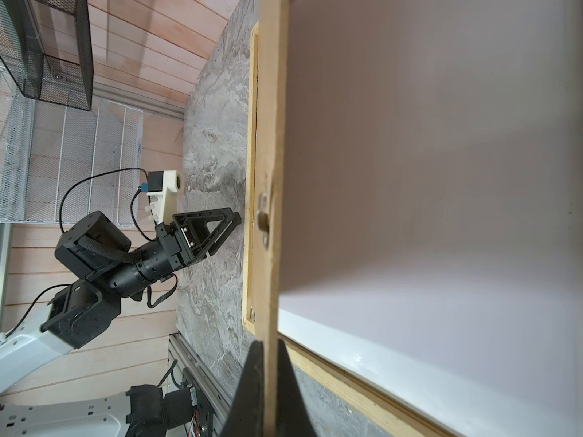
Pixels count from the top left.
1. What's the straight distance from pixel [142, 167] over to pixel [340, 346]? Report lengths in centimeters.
82.1 cm
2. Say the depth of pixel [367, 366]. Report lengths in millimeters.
217 mm
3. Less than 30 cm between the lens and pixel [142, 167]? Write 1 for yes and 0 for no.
0
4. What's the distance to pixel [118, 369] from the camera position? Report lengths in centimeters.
70.5 cm
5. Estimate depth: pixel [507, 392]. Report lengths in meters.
0.145 m
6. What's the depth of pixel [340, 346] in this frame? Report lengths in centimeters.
23.9 cm
